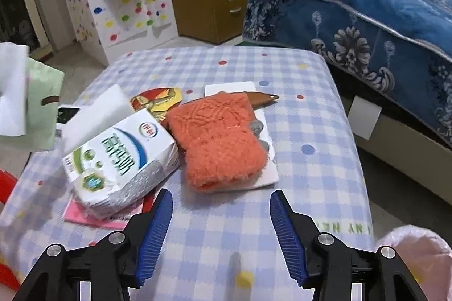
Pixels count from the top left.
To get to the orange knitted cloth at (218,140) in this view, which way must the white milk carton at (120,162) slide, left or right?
right
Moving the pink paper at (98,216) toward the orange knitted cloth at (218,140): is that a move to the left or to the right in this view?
right
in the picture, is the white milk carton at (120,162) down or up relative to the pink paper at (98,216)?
up
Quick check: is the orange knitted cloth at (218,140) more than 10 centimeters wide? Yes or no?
no
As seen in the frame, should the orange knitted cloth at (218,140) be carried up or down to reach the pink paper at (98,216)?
down
